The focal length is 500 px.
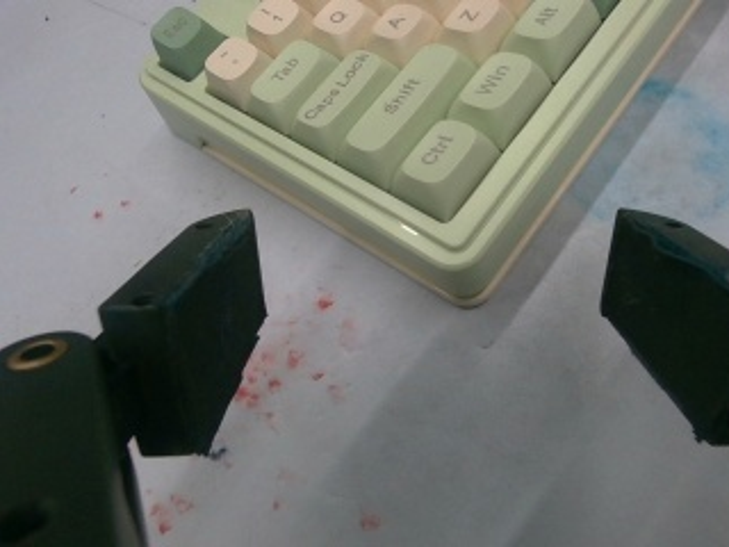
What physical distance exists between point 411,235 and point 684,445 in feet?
0.242

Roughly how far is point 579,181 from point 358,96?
0.063 meters

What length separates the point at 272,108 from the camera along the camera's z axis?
5.51 inches

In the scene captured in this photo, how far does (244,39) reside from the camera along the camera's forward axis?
16.4 centimetres

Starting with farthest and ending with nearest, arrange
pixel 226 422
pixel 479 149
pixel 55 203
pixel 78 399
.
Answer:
pixel 55 203
pixel 226 422
pixel 479 149
pixel 78 399

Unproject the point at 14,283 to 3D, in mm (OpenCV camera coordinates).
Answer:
(-131, 4, 197)

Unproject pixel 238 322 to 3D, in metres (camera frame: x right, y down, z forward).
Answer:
(-0.023, 0.009, 0.095)

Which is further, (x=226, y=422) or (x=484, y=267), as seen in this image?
(x=226, y=422)

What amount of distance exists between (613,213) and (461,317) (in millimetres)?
48

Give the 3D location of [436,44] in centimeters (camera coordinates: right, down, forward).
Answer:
(2.0, -6.2, 13.3)

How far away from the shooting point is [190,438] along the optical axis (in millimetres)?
79

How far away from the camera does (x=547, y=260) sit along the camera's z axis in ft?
0.405

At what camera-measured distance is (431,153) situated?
0.378 ft

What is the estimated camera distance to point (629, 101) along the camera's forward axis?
13.3 cm

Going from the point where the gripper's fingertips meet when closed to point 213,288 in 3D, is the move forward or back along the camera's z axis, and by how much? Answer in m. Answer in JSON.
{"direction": "back", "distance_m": 0.020}

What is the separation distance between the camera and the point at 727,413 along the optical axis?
7.1cm

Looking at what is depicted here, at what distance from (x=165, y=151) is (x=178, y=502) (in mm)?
131

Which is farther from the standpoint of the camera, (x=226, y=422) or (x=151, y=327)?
(x=226, y=422)

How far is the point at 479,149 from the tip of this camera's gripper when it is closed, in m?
0.028

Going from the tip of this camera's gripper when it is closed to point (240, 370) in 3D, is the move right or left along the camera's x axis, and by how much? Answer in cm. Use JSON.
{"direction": "left", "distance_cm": 3.8}

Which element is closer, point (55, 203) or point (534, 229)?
point (534, 229)

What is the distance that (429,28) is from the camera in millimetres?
136

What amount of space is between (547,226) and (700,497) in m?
0.069

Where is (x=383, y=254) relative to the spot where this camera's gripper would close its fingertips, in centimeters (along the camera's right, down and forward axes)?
(-0.9, -0.1, 2.9)

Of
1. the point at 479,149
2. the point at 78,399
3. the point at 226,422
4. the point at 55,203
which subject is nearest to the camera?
the point at 78,399

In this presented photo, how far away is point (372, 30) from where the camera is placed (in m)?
0.139

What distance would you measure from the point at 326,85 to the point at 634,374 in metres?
0.107
